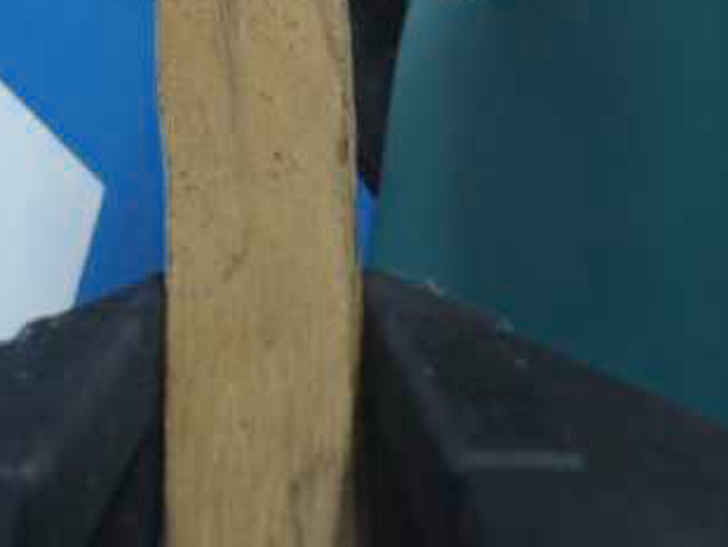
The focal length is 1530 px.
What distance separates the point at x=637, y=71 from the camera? 64.4 centimetres.
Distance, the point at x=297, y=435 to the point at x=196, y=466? 0.9 centimetres.
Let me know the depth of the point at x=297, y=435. 12.6 centimetres.
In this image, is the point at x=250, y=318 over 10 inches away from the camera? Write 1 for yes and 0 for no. 0
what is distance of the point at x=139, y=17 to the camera 61.1 centimetres.
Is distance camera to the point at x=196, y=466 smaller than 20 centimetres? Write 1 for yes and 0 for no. 1
